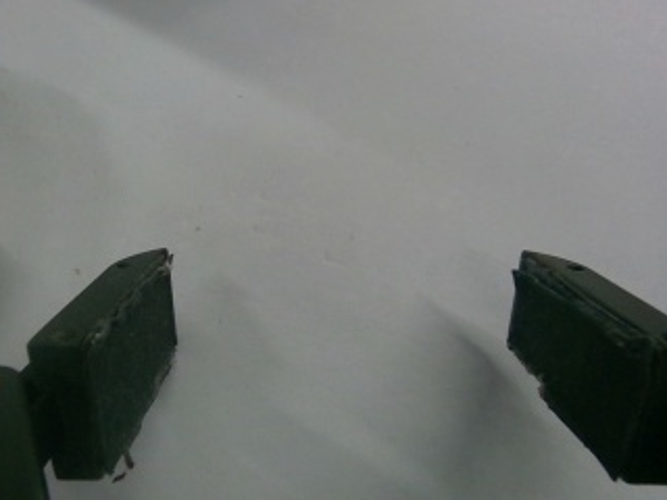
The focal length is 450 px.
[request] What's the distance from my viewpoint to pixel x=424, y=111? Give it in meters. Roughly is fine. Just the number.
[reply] 0.16
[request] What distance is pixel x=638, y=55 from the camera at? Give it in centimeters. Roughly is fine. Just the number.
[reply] 19
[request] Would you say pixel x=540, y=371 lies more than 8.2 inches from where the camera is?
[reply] no
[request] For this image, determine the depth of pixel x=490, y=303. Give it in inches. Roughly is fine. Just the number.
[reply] 5
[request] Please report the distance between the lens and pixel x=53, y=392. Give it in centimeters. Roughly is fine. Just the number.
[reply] 6
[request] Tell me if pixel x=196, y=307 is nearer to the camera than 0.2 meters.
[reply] yes
